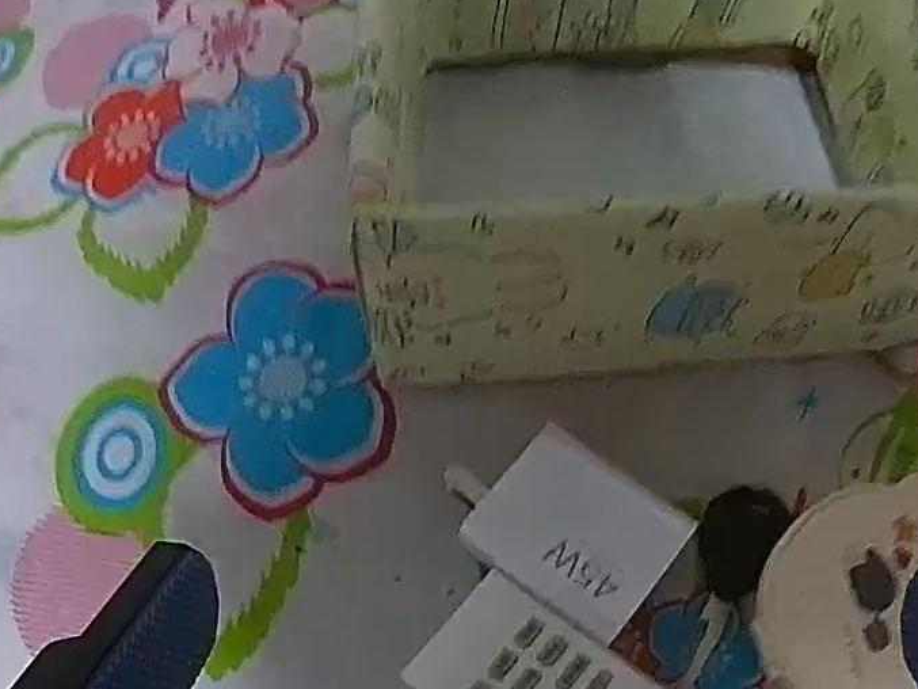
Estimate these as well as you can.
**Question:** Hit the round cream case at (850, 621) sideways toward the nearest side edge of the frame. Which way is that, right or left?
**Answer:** right

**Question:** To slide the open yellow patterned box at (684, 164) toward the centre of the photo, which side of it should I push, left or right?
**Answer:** right

